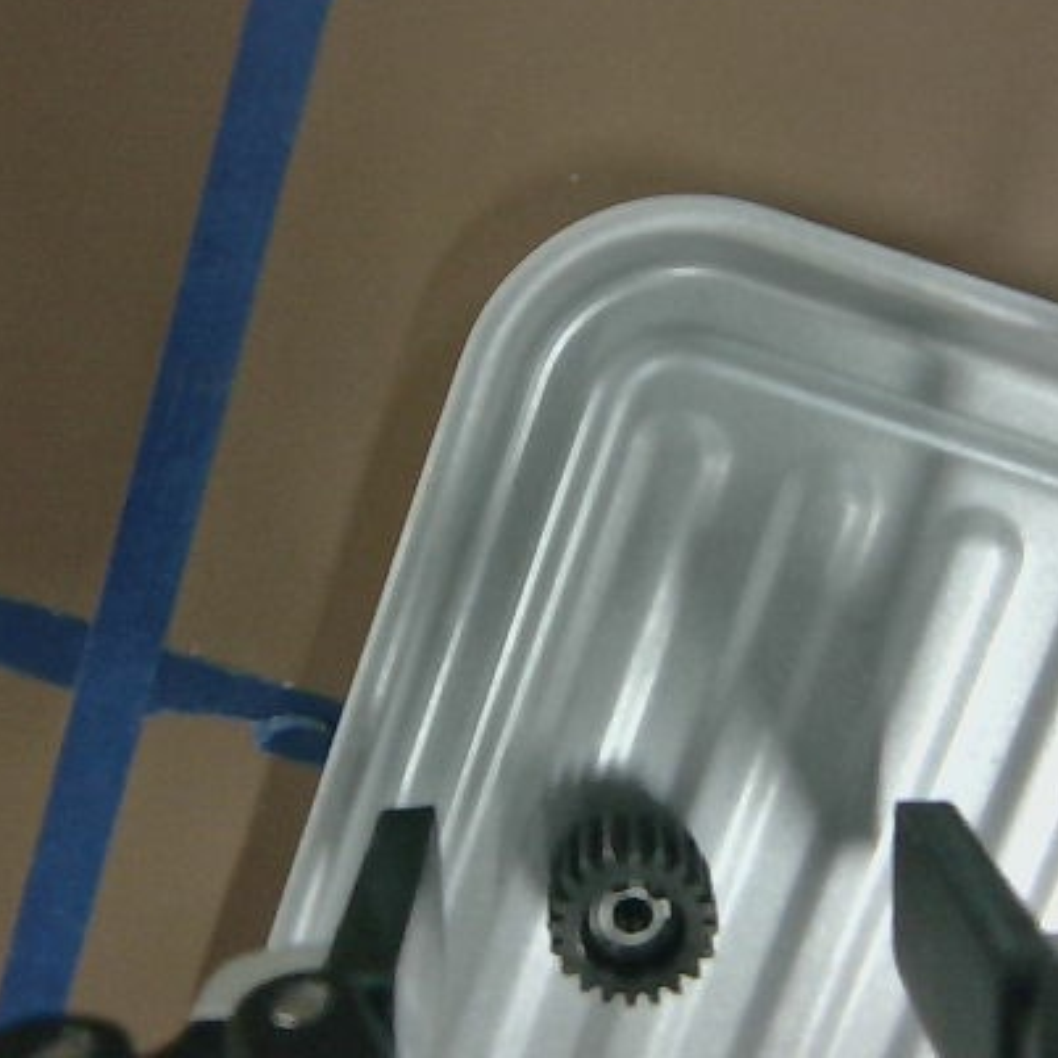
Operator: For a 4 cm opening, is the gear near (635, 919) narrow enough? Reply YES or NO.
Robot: YES
